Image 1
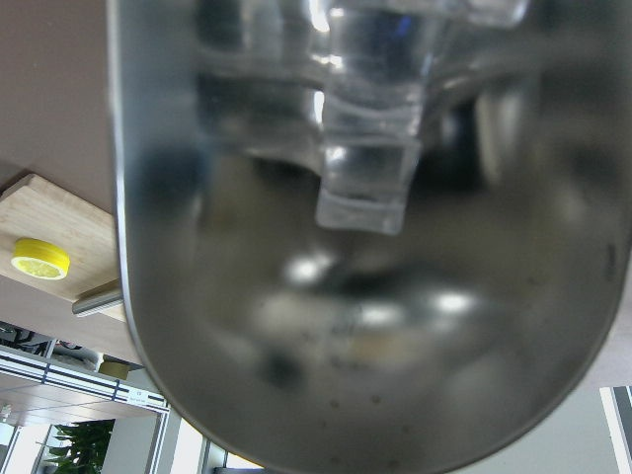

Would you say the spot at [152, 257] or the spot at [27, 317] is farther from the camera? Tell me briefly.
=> Looks like the spot at [27, 317].
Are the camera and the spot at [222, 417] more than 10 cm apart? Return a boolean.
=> True
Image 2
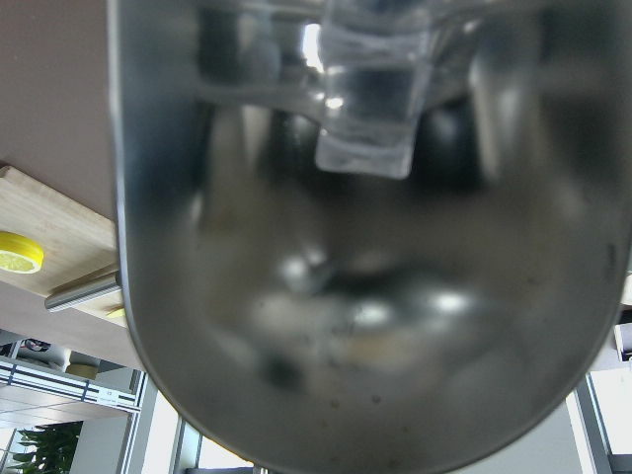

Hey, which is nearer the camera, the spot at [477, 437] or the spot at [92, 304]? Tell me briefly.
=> That's the spot at [477, 437].
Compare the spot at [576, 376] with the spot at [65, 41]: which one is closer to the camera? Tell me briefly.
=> Should be the spot at [576, 376].
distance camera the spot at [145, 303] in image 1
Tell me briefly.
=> It's about 20.3 cm away.
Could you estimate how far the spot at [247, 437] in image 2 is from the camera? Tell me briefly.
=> About 19.8 cm from the camera.
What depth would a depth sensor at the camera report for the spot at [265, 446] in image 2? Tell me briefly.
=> About 19.8 cm.
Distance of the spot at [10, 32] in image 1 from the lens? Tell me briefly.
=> The depth is 30.4 cm.
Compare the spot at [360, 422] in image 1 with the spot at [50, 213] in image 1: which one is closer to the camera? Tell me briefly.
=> The closer one is the spot at [360, 422] in image 1.
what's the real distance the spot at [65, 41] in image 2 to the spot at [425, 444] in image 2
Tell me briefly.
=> Just about 34.1 cm.
